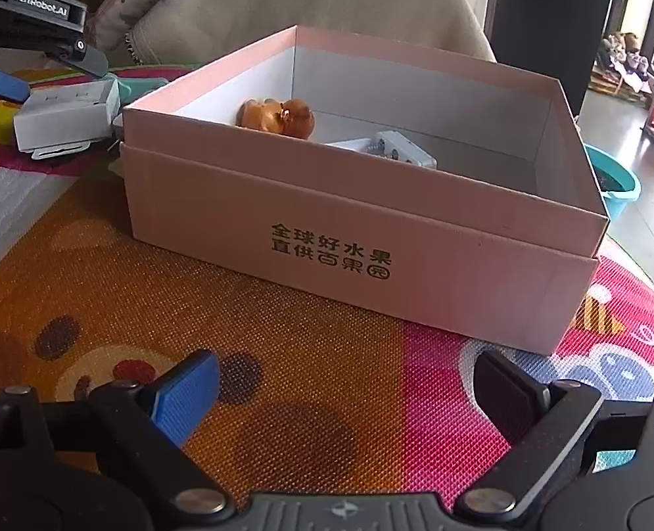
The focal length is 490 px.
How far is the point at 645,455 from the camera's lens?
0.061m

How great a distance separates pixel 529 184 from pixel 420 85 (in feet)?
0.339

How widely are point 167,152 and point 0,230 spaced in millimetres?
120

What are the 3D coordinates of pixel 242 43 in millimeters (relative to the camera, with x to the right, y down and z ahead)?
(-84, -217, 443)

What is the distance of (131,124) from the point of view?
18.8 centimetres

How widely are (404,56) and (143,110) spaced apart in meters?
0.205

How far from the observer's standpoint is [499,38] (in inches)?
33.00

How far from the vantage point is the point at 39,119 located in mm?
266

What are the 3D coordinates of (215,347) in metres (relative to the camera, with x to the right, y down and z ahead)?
(-0.042, 0.031, 0.181)

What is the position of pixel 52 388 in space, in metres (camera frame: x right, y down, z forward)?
(-0.100, 0.046, 0.156)

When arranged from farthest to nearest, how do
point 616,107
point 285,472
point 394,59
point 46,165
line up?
point 616,107 > point 394,59 > point 46,165 > point 285,472

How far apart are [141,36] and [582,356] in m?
0.456

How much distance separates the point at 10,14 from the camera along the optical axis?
17.7 centimetres

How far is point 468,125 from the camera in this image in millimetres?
333

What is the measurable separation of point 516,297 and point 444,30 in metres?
0.319

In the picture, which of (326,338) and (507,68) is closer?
(326,338)

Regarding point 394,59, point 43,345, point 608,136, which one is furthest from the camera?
point 608,136

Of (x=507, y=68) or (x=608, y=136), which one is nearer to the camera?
(x=507, y=68)

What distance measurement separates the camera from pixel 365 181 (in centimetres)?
16.9

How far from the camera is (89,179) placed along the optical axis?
0.880 ft

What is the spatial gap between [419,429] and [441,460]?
0.014 meters

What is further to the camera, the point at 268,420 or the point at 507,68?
the point at 507,68

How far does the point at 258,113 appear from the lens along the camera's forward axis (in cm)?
28.5
